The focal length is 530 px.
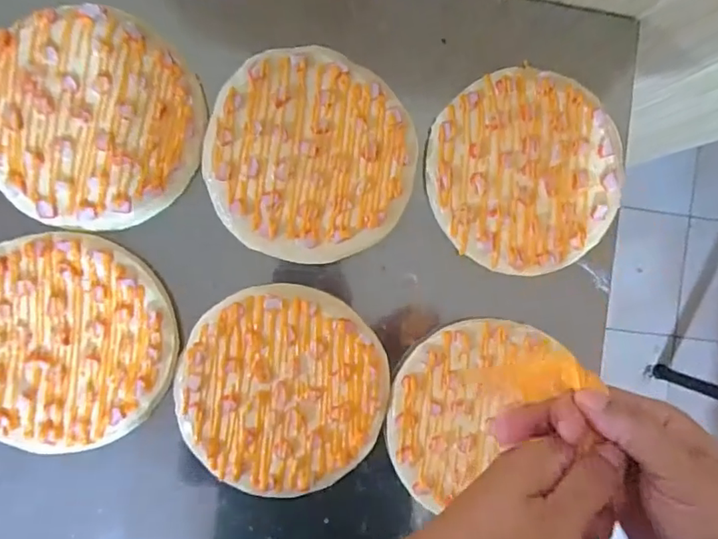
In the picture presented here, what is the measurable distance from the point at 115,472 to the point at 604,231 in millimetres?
568

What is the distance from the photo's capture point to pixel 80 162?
489 mm

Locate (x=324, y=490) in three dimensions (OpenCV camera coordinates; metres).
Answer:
(-0.035, 0.223, 0.537)

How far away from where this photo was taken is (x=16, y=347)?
491 millimetres

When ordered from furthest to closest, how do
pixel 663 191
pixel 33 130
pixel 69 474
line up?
pixel 663 191, pixel 69 474, pixel 33 130

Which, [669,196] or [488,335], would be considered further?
[669,196]

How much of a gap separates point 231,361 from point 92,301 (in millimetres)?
141

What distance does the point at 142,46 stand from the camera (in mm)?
493

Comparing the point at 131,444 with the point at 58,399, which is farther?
the point at 131,444

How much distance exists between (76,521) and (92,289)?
0.243 m

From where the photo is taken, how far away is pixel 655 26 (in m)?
0.578

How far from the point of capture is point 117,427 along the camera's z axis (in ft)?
1.609

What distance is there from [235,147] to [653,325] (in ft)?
3.855

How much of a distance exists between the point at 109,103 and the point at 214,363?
26.1 centimetres

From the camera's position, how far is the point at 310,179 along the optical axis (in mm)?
509

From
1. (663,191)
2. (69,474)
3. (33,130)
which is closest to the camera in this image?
(33,130)

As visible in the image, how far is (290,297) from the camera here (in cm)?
51.1

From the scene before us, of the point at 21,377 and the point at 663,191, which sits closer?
the point at 21,377

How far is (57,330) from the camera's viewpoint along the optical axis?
1.623 ft

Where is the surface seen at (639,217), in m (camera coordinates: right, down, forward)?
(0.669, -0.123, 1.264)

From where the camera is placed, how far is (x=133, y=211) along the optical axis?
0.498 metres

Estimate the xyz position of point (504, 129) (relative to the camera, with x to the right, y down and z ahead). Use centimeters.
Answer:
(14.2, -13.7, 52.0)

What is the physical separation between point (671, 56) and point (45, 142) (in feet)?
2.308
